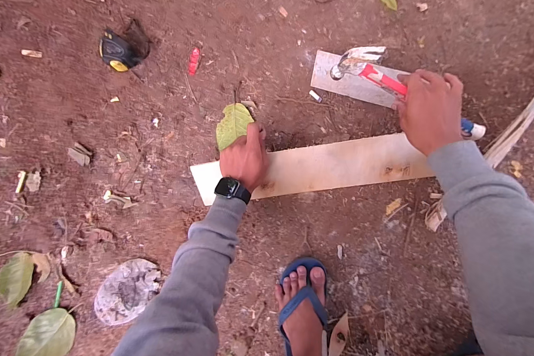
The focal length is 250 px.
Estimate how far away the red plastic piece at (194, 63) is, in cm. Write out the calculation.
Edges: (197, 47), (190, 75)
Physical size ≈ 6.6 cm
Size in the image = √((197 − 190)² + (75 − 47)²) = 29 px
Depth = focal length × physical size ÷ size in the image = 250 × 6.6 ÷ 29 = 56.9 cm
